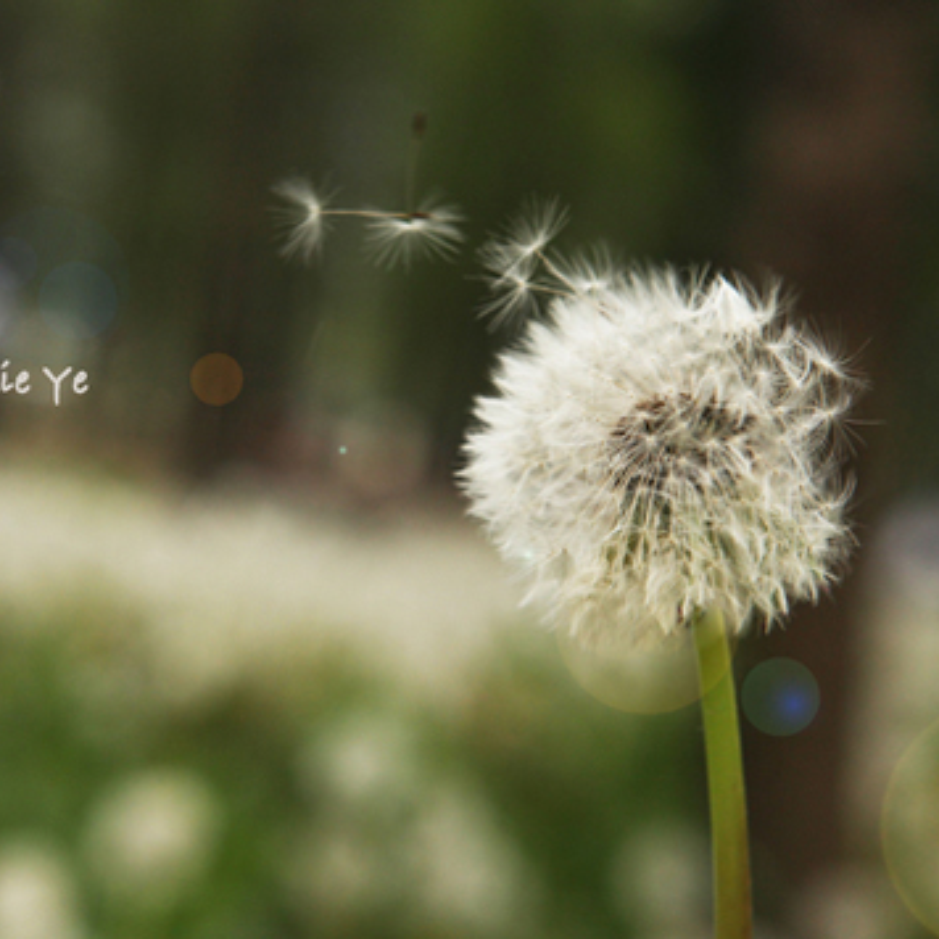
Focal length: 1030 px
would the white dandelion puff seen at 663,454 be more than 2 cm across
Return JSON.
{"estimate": true}
